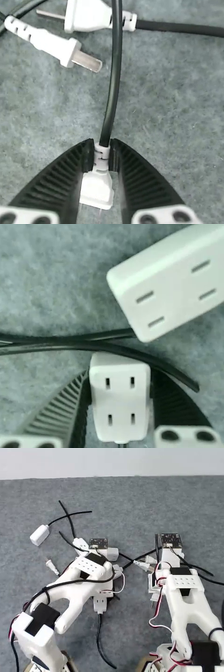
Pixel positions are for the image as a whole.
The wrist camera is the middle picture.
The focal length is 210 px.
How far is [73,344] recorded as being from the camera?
0.353 feet

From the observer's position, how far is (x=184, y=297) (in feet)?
0.258

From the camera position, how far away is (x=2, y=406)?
5.77 inches

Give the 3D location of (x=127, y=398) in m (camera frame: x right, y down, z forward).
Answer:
(0.008, 0.033, 0.111)

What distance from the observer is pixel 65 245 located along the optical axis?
3.58 inches

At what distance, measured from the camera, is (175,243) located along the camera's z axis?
73 mm

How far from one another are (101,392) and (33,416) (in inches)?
1.38

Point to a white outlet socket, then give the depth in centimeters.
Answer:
(120, 406), 11.4 centimeters

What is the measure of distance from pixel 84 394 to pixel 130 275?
58 mm

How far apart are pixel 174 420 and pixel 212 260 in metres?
0.060

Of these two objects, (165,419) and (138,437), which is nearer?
(165,419)

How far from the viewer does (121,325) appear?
0.109 meters

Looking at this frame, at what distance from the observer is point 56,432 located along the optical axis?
7.7 cm

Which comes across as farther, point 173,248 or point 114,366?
point 114,366

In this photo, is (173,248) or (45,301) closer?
(173,248)

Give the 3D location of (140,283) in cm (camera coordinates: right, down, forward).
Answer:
(1.0, -1.8, 7.3)

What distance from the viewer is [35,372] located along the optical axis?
0.417 ft
